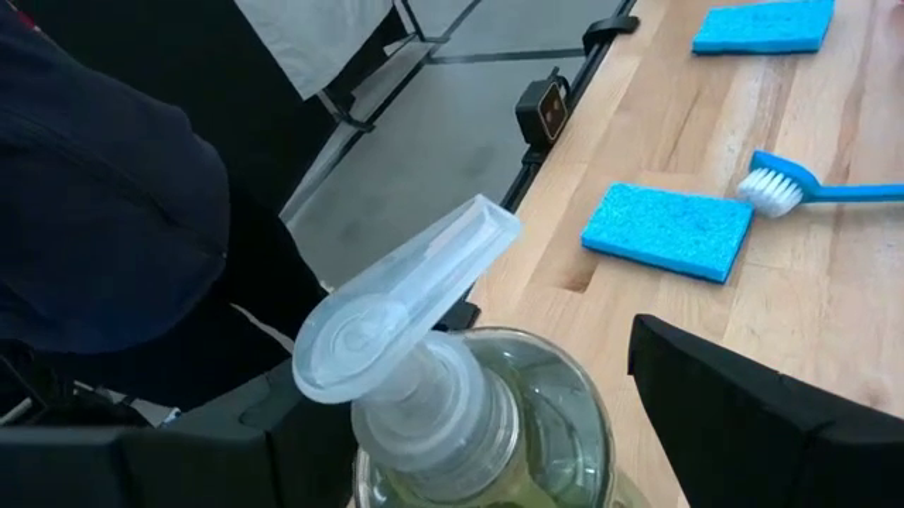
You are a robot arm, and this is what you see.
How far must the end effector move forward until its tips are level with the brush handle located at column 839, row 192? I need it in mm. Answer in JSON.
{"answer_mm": 191}
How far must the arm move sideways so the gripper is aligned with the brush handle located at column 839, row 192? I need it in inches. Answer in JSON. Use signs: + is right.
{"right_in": 9.4}
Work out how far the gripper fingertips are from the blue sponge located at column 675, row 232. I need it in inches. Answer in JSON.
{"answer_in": 10.3}
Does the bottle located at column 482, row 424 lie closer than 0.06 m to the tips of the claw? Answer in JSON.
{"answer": true}
